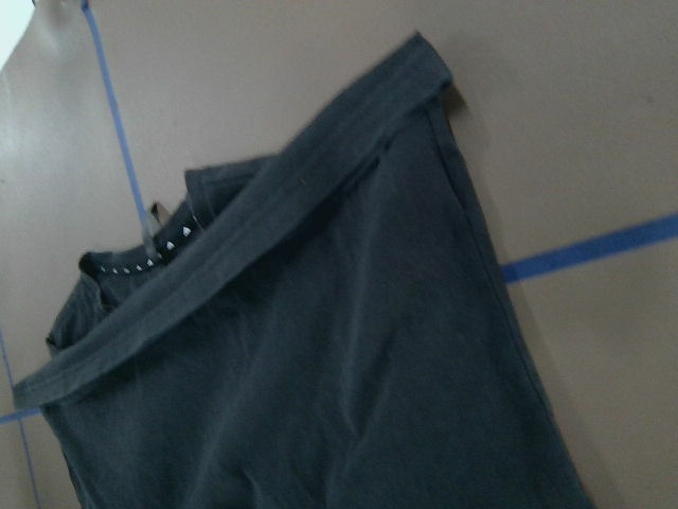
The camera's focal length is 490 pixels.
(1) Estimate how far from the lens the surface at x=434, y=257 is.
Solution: That's 252 mm.
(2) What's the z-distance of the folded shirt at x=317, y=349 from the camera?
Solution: It's 301 mm away.
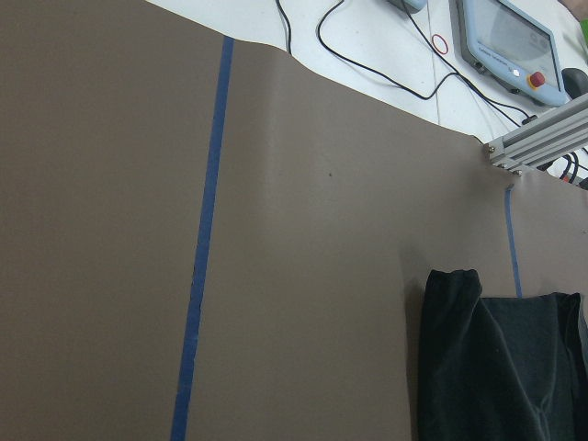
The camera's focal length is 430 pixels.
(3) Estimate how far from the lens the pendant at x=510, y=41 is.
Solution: That's 882 mm.
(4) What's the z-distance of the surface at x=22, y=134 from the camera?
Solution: It's 298 mm away.
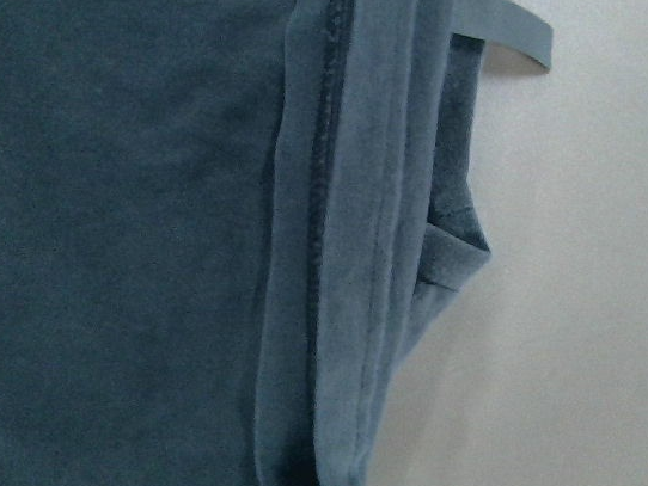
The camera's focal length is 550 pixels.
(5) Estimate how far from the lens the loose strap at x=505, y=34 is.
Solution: That's 184 mm.
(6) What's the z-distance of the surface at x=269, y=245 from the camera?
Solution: It's 168 mm away.
